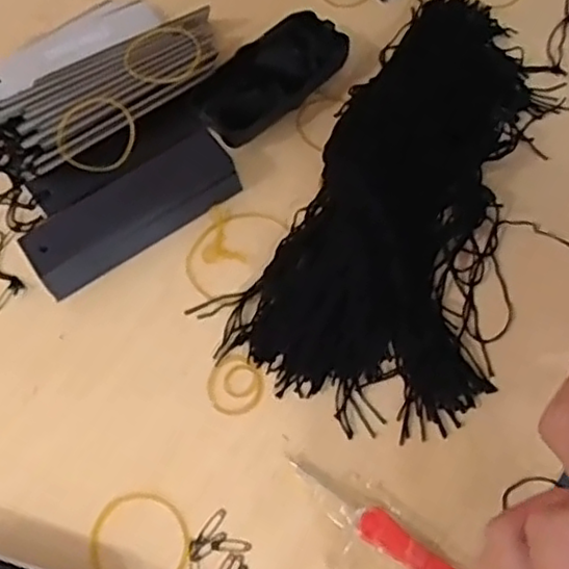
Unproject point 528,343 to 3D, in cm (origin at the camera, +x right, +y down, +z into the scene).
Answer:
(13.5, 3.3, 37.2)

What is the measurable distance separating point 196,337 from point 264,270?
5.3 cm

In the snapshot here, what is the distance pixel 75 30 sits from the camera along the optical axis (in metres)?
0.485

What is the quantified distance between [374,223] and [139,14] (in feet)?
0.796

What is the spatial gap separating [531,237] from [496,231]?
0.022 m

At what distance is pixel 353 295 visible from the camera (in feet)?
1.255

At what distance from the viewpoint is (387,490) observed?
1.142 ft

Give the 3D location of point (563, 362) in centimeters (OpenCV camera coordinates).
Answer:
(15.3, 4.3, 36.7)

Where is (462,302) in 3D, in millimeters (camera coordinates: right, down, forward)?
(101, 10, 384)

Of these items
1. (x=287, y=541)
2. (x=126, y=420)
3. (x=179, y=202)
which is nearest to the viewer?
(x=287, y=541)

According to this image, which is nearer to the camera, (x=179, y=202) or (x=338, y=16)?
(x=179, y=202)

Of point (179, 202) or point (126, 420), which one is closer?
point (126, 420)

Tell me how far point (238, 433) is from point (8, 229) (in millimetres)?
194

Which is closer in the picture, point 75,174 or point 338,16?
point 75,174

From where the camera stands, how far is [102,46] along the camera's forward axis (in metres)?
0.473

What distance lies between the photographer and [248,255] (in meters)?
0.415

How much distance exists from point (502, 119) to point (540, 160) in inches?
1.54

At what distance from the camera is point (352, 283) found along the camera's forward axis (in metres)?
0.385

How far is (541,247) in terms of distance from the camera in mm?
395

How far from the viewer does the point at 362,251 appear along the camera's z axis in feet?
1.286

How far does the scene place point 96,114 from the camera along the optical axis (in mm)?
440

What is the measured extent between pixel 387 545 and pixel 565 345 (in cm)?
14.4

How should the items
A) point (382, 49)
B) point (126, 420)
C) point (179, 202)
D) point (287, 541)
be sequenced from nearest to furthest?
point (287, 541) → point (126, 420) → point (179, 202) → point (382, 49)
